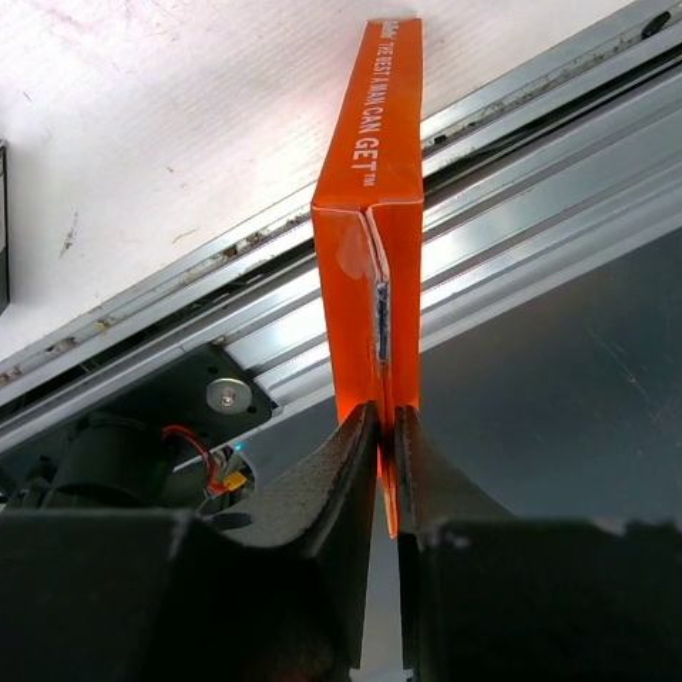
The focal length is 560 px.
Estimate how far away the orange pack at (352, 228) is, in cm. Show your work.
True size ~ 2.3 cm
Opposite edges: (313, 228), (422, 228)
Apparent size = 422 - 313 = 109 px
Depth = focal length * true size / apparent size = 560 * 2.3 / 109 = 11.8 cm
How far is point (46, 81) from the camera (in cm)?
25.2
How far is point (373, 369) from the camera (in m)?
0.13
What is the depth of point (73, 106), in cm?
25.9
